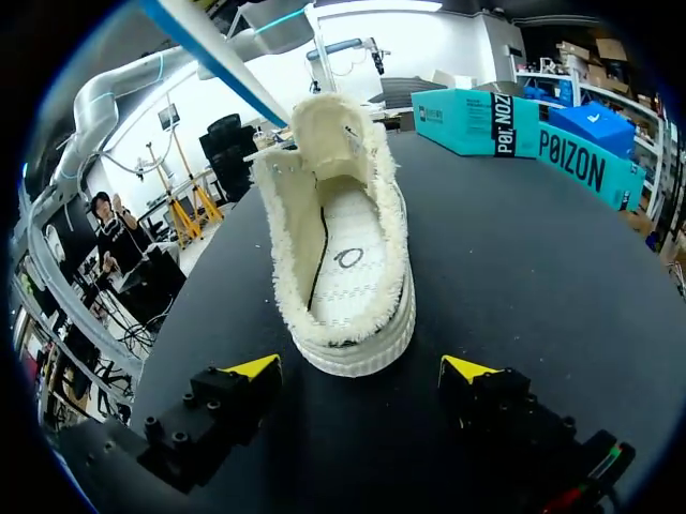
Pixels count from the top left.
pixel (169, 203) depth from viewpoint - 2110 mm
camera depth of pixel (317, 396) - 116 mm
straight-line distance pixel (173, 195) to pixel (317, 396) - 3296 mm
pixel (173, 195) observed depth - 2095 mm
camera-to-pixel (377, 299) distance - 93 mm
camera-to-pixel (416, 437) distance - 89 mm
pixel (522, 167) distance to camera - 322 mm
